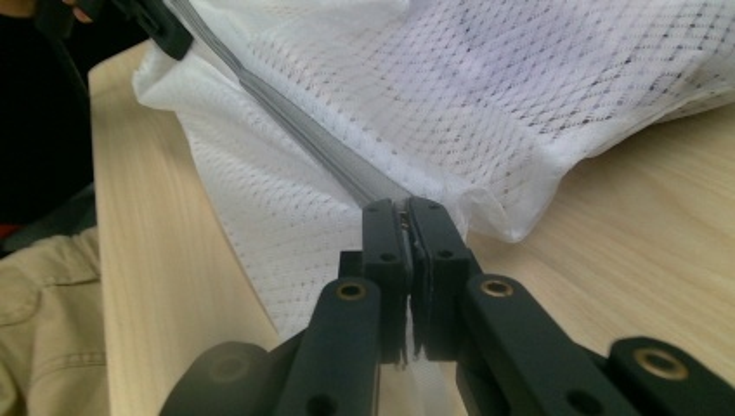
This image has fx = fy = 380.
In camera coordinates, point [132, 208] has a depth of 257 millimeters.
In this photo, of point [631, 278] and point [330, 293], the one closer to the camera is point [330, 293].
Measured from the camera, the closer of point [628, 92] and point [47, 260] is point [628, 92].
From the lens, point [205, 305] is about 189 millimeters away.
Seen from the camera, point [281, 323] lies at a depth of 166 millimeters.
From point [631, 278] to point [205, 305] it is 190 millimeters.
